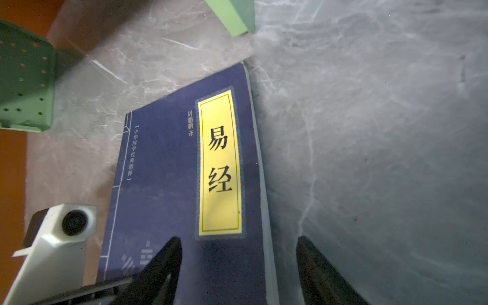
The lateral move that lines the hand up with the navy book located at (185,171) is 3.9 cm left.
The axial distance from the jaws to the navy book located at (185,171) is 4.9 cm.
